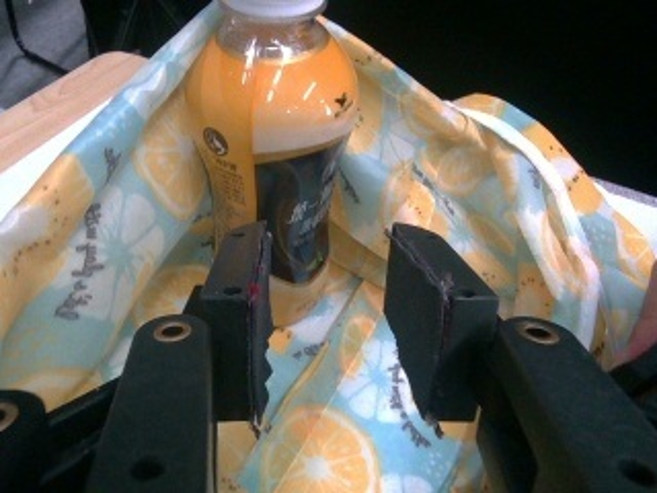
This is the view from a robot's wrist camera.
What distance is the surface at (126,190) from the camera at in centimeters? Around 12 centimeters.
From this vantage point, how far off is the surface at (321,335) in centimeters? Around 22 centimeters.
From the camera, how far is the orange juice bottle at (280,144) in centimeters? Around 14 centimeters.
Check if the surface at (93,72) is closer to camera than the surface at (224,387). No.
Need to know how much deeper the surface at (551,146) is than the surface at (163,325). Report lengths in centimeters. Around 14 centimeters.
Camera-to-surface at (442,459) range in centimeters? Around 19 centimeters.
